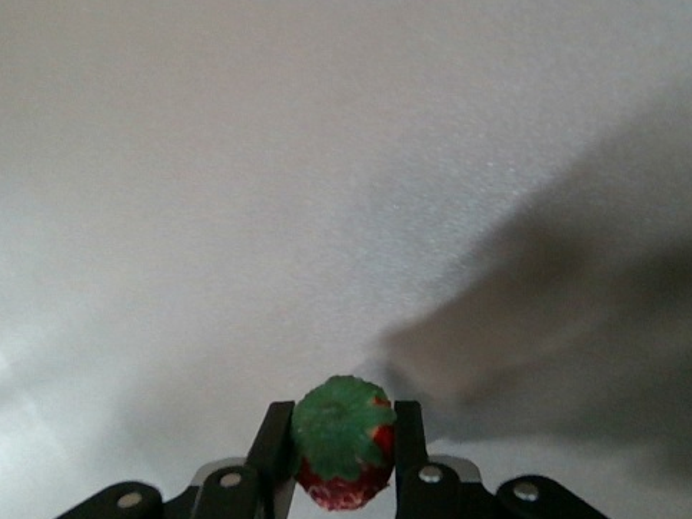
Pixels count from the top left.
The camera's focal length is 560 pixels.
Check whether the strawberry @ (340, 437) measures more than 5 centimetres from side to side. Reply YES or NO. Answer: NO
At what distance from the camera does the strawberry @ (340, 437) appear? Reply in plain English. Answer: From the viewpoint of this photo, the strawberry @ (340, 437) is 13.0 centimetres away.
